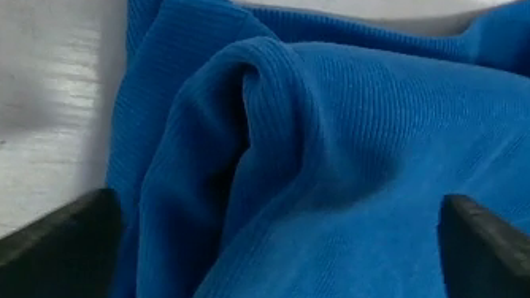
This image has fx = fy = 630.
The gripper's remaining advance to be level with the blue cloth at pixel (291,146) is 0.013 m.
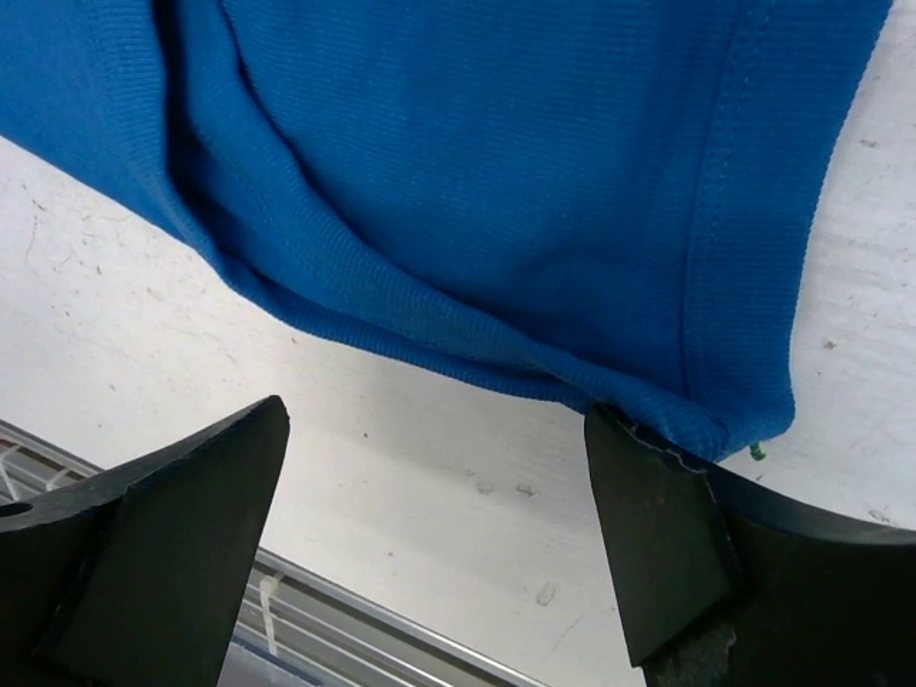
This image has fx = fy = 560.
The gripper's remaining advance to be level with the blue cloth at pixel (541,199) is 0.033 m.
